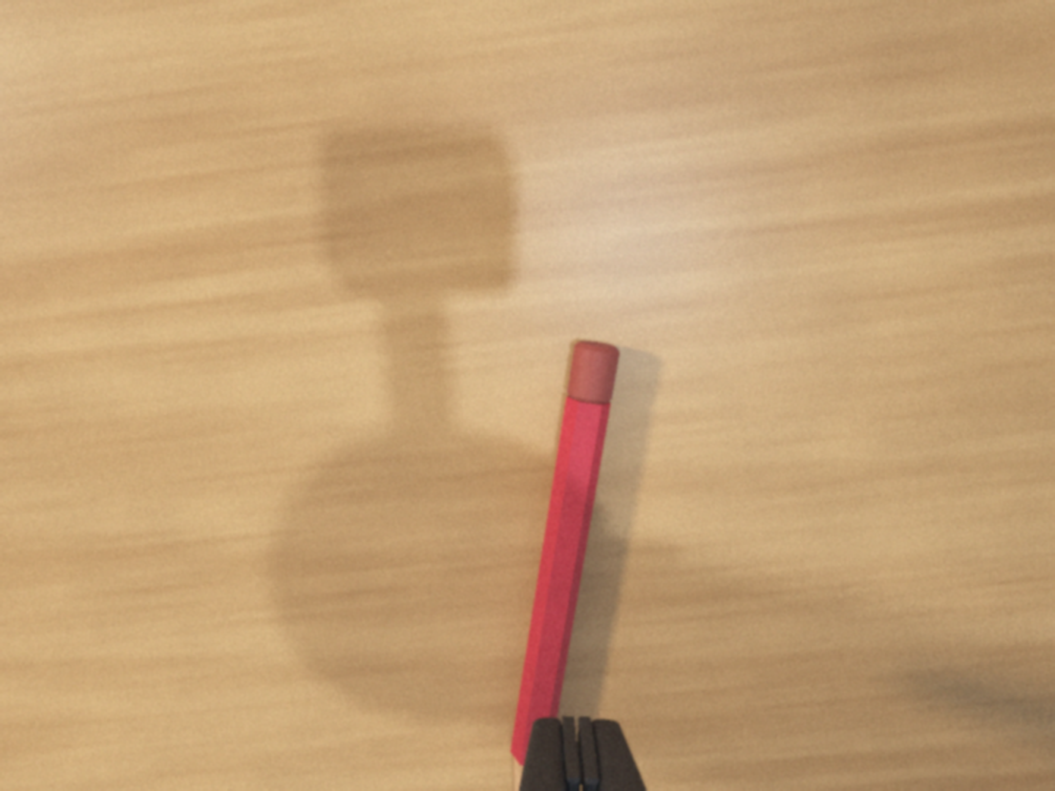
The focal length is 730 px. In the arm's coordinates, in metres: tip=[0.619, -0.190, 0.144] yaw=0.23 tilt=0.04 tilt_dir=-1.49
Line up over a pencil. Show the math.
Pencil: at (564, 538)
Going straight down, the gripper lands at: (563, 582)
Offset right in the picture ~ 0.000 m
Offset up in the picture ~ 0.011 m
Picture right, in the arm's axes = (cos(yaw), sin(yaw)) = (cos(0.23), sin(0.23)) = (0.974, 0.228)
Picture up, in the arm's axes = (-sin(yaw), cos(yaw)) = (-0.228, 0.974)
Move = offset right * picture right + offset up * picture up = 0.000 * (0.974, 0.228) + 0.011 * (-0.228, 0.974) = (-0.003, 0.011) m
Target = tip + move = (0.619, -0.190) + (-0.003, 0.011) = (0.616, -0.179) m
Distance to move = sqrt((-0.003)**2 + 0.011**2) = 0.011 m
Lined up already (within 0.02 m)? 0.011 < 0.02, so yes
